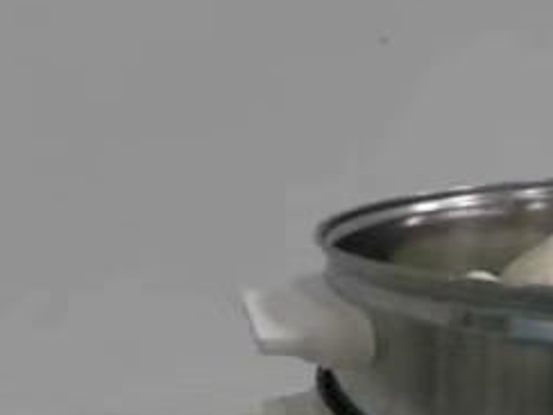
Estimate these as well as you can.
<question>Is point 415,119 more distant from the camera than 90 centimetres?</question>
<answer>No.</answer>
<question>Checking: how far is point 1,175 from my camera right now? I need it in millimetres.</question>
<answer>Somewhere near 621 millimetres.</answer>
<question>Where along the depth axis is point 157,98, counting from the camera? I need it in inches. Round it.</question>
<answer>25 inches, roughly.</answer>
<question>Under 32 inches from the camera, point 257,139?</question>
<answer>Yes.</answer>
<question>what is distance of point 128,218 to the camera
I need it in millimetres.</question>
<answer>I'd say 639 millimetres.</answer>
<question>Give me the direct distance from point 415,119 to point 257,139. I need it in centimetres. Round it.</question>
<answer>They're about 13 centimetres apart.</answer>
